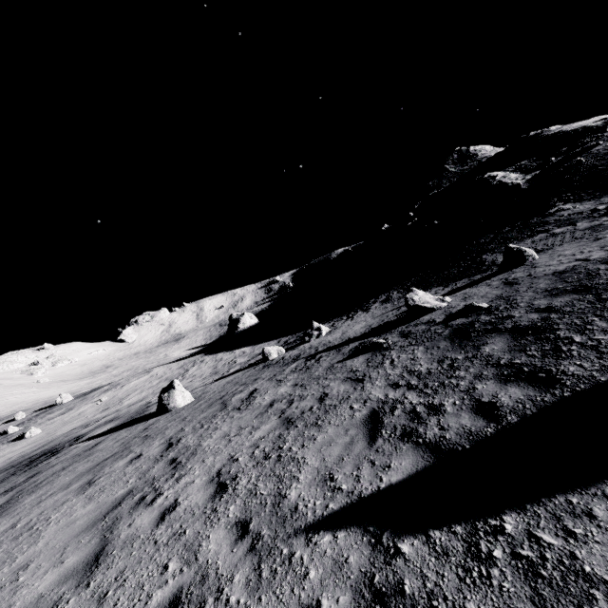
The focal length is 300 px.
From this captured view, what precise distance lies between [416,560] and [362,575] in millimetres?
575

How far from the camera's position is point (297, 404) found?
8344 millimetres

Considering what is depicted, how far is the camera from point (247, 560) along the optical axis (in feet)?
12.7

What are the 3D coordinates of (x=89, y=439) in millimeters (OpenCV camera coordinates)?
(-10438, 6596, 14812)

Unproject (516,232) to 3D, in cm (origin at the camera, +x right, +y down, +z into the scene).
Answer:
(1422, -480, 2036)

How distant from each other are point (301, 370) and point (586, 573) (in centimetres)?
973

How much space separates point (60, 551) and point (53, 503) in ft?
9.61

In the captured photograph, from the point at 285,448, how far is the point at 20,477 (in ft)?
43.2

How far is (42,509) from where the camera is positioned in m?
7.65

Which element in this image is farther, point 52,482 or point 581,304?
point 52,482

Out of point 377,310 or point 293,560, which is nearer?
point 293,560

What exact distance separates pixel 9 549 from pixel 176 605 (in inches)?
216

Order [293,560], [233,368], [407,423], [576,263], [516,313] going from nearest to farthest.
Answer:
1. [293,560]
2. [407,423]
3. [516,313]
4. [576,263]
5. [233,368]

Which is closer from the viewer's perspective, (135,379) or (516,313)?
(516,313)

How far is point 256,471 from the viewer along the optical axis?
5.75 m

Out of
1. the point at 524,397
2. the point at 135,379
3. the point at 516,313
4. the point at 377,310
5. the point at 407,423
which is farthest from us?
the point at 135,379

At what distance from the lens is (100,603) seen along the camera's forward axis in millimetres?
4031

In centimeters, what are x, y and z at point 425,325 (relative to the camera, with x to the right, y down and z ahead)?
(420, 74, 1054)

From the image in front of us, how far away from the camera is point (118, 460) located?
364 inches

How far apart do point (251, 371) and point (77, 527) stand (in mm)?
10344

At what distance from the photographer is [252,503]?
4887mm

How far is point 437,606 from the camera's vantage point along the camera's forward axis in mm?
2607

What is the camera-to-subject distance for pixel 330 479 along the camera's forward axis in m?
4.71
